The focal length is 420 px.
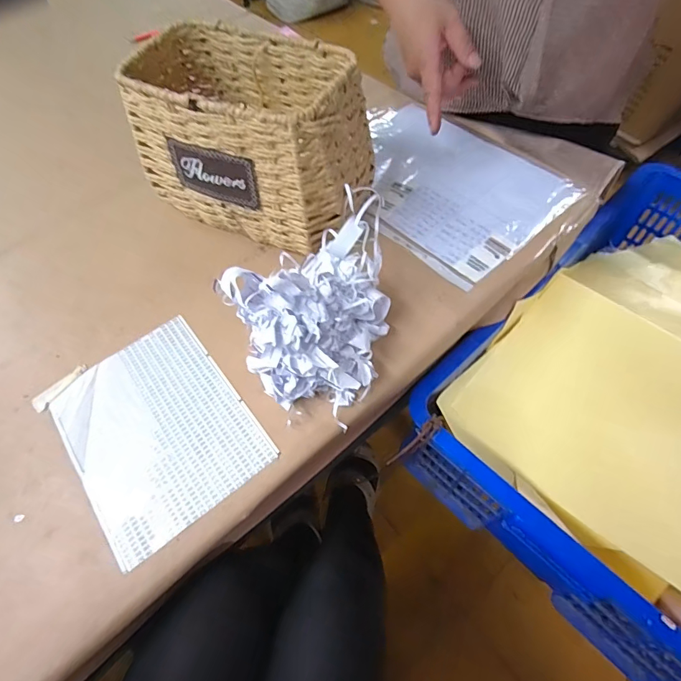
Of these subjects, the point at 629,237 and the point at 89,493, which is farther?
the point at 629,237

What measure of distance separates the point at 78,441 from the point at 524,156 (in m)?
0.634

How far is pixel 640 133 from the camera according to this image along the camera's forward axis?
55.69 inches

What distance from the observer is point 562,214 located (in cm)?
50.6

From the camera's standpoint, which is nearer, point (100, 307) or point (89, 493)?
point (89, 493)

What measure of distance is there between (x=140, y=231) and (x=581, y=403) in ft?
2.059

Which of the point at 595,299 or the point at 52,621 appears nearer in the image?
the point at 52,621

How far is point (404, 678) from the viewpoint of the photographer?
91.1cm

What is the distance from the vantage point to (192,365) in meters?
0.444

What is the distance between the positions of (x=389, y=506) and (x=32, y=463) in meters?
0.755

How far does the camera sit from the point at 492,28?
49.7 cm

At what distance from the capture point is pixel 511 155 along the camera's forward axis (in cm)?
57.8

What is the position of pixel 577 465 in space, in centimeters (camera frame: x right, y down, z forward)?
(29.9, 15.8, 53.6)

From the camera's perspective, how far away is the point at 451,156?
1.923 ft

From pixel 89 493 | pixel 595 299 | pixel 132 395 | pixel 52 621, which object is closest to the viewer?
pixel 52 621

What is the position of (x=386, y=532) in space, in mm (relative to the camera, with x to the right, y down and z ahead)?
(110, 456, 1010)

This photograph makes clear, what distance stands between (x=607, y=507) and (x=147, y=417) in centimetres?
52.0

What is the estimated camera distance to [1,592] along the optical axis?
33.8 centimetres

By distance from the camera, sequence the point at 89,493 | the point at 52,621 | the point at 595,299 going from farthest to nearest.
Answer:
the point at 595,299 → the point at 89,493 → the point at 52,621

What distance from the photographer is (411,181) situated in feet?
1.850

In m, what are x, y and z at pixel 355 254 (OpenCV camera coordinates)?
(0.014, -0.081, 0.401)

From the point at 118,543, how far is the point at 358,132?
1.474ft

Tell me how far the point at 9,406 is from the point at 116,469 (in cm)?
14.0
